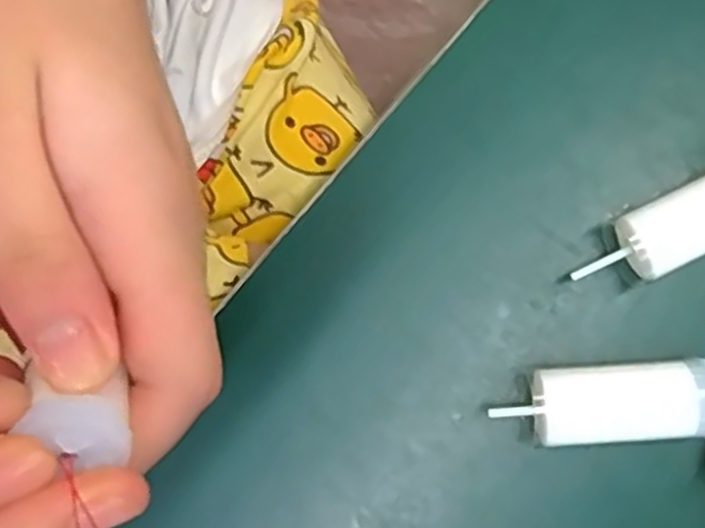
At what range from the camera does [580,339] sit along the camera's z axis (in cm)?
21.6

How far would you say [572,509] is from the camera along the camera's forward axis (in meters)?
0.21

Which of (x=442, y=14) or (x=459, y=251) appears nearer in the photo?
(x=459, y=251)

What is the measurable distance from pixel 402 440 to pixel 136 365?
8.2 cm

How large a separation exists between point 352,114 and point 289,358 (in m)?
0.24

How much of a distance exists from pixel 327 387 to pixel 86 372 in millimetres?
79

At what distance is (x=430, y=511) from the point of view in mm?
212

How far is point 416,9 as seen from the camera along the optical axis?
73.0 cm

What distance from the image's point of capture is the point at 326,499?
0.697 feet

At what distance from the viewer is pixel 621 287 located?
218mm

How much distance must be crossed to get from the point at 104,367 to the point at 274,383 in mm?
72

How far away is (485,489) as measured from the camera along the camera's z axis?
0.21 metres

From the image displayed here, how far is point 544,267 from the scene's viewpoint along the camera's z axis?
21.7 cm

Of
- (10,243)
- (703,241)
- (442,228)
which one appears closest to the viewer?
(10,243)

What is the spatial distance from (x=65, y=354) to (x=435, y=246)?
0.345 ft

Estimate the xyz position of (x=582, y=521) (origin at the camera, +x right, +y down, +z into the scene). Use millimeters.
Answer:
(64, 71, 211)

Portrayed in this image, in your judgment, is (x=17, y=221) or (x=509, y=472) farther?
(x=509, y=472)

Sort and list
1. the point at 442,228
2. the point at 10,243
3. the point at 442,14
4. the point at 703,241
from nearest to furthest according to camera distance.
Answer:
the point at 10,243
the point at 703,241
the point at 442,228
the point at 442,14

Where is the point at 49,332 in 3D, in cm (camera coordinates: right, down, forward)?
(-5.6, 1.3, 15.2)

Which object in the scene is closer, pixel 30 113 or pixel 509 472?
pixel 30 113

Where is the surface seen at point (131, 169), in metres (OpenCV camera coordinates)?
(-0.043, -0.019, 0.157)

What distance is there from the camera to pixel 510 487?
21.3 centimetres
